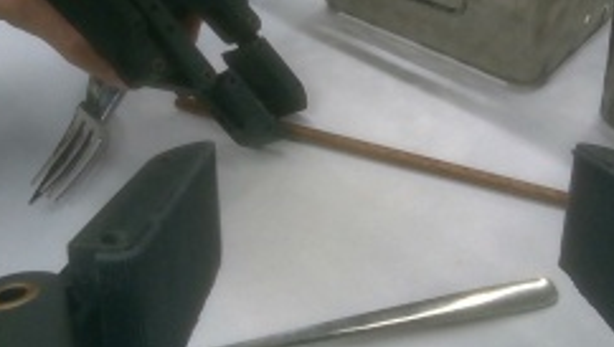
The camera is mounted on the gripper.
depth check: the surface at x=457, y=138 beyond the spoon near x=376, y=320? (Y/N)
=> Y
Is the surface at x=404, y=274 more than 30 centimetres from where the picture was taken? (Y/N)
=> N
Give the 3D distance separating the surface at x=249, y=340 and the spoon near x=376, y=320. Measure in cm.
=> Straight line: 4.6 centimetres.
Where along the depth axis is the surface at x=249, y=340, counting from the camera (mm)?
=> The camera is 200 millimetres from the surface at x=249, y=340.
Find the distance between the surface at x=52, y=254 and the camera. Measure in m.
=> The surface at x=52, y=254 sits about 0.257 metres away.
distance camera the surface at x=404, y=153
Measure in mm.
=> Its depth is about 234 millimetres.
